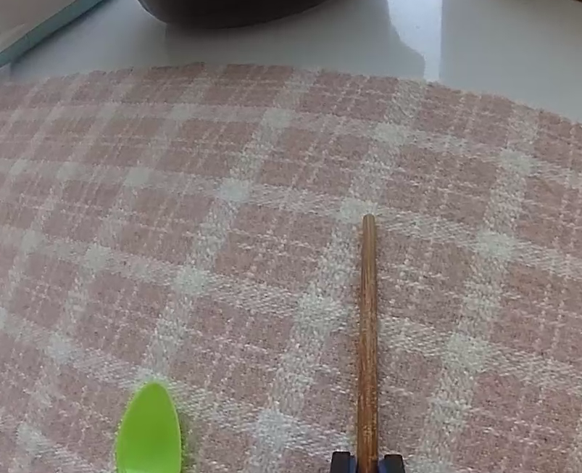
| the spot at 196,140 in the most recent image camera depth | 191 millimetres |
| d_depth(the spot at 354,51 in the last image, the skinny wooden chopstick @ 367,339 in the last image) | 72 millimetres |
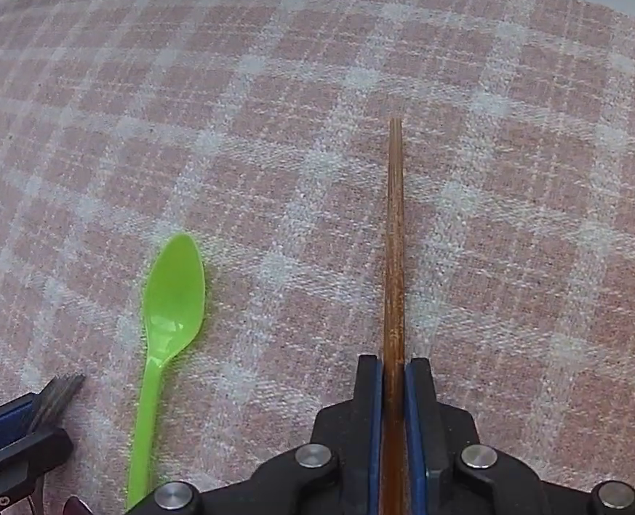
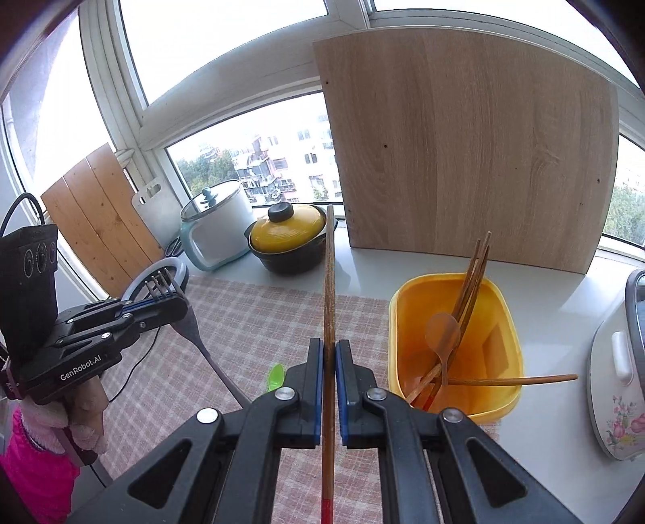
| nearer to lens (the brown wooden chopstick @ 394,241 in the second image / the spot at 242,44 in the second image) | The brown wooden chopstick @ 394,241 in the second image |
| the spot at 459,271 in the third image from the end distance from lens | 136 millimetres |
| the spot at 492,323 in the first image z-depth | 126 millimetres |
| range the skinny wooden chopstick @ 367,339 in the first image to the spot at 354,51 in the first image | 142 millimetres |
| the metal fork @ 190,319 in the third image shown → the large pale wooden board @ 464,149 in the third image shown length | 419 millimetres |
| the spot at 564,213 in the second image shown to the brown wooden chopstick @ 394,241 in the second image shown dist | 57 millimetres |
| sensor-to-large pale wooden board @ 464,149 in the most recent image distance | 303 millimetres |
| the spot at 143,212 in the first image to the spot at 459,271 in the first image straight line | 124 millimetres |
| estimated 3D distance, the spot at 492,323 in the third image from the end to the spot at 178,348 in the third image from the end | 104 millimetres |
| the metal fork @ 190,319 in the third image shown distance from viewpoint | 170 millimetres |
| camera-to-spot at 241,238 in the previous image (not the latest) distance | 153 millimetres |
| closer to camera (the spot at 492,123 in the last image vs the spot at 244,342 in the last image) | The spot at 492,123 in the last image |
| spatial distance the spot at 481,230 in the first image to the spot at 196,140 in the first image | 122 millimetres |
